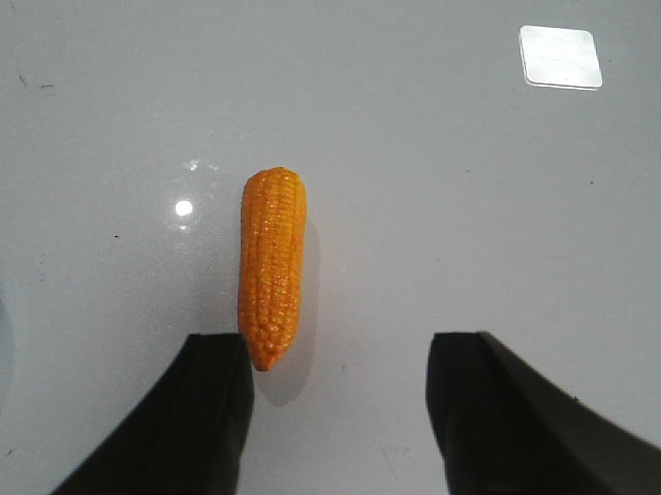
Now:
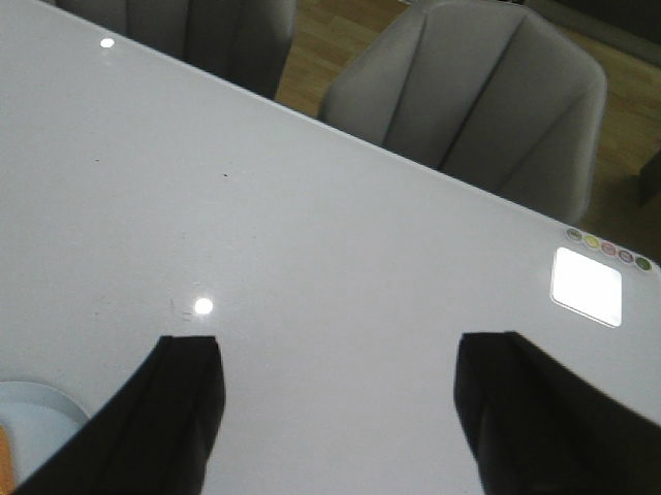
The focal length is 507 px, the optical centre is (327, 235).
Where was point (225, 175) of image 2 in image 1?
out of view
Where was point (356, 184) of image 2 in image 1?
out of view
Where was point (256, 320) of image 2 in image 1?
[143, 68]
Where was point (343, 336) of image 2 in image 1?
[263, 56]
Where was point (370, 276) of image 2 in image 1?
out of view
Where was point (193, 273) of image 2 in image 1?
[42, 41]
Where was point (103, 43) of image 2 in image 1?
out of view
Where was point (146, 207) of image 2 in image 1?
out of view
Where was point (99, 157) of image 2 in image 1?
out of view
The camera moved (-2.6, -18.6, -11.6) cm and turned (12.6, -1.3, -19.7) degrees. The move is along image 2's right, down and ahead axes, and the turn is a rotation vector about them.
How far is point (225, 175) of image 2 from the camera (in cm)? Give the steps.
In image 1: out of view, so can't triangulate
Depth ≈ 70.7 cm
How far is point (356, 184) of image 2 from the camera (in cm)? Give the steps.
In image 1: out of view, so can't triangulate
Depth ≈ 75.5 cm
